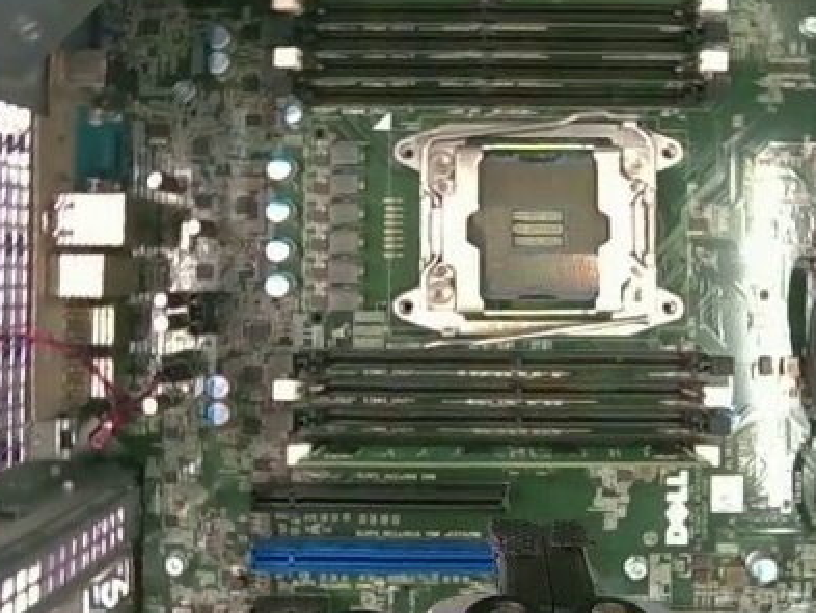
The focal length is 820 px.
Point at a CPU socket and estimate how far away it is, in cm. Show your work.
Location: (536, 210)
Edges: (422, 227), (655, 227)
Size in pixels = 655 − 422 = 233 px
True size ≈ 8.3 cm
Depth = focal length × true size / size in pixels = 820 × 8.3 / 233 = 29.2 cm
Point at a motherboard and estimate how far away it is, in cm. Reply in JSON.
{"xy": [464, 242], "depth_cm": 29.0}
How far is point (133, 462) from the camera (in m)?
0.294
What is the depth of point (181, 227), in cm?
29.6
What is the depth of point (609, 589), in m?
0.292
